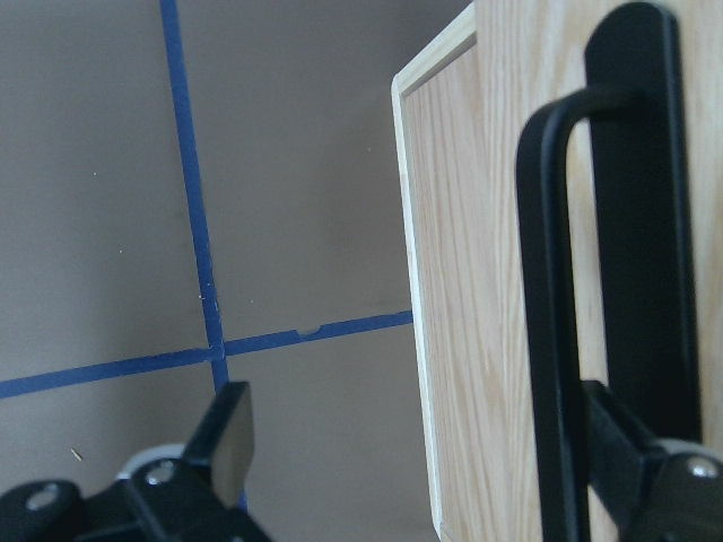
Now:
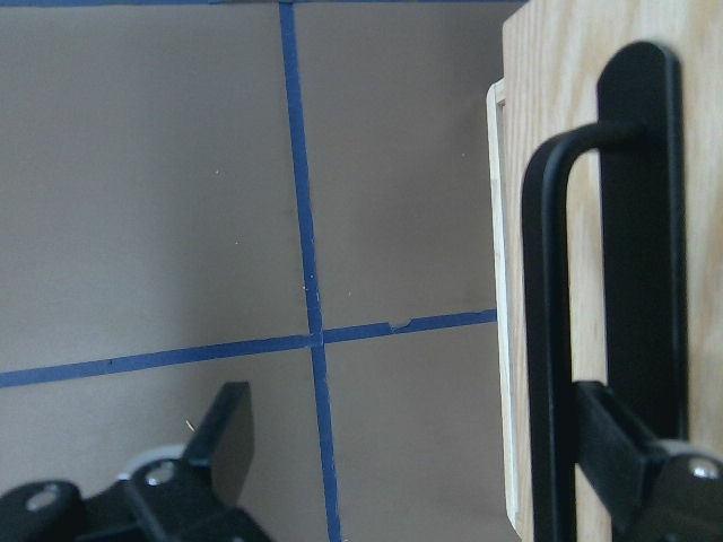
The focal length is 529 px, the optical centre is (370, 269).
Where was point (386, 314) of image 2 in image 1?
[293, 321]
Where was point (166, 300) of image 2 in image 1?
[42, 317]
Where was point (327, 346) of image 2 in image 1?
[229, 358]
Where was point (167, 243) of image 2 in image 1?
[40, 254]
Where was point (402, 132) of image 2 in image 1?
[301, 127]
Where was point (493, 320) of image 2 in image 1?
[408, 322]
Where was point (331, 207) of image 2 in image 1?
[227, 208]
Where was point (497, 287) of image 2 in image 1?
[411, 287]
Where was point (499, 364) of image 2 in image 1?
[417, 368]
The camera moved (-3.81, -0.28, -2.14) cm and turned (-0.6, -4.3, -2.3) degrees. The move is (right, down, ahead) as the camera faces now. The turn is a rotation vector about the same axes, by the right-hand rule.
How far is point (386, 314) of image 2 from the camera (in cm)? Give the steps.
In image 1: (293, 321)
Lens distortion: small
Without the rotation = (293, 321) rotated by (0.6, 4.3, 2.3) degrees = (331, 313)
Disparity in x = 331 − 386 = -55 px
Pixels from centre = 331 − 370 = -39 px
Depth = (focal length × move right − pixels from centre × move ahead) / disparity = (529 × (-3.81) − (-39) × (-2.14)) / (-55) = (-2015.49 − 83.46) / (-55) = -2098.95 / (-55) = 38.2 cm
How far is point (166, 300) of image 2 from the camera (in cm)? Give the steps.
In image 1: (42, 317)
Lens distortion: small
Without the rotation = (42, 317) rotated by (0.6, 4.3, 2.3) degrees = (93, 298)
Disparity in x = 93 − 166 = -73 px
Pixels from centre = 93 − 370 = -277 px
Depth = (focal length × move right − pixels from centre × move ahead) / disparity = (529 × (-3.81) − (-277) × (-2.14)) / (-73) = (-2015.49 − 592.78) / (-73) = -2608.27 / (-73) = 35.7 cm
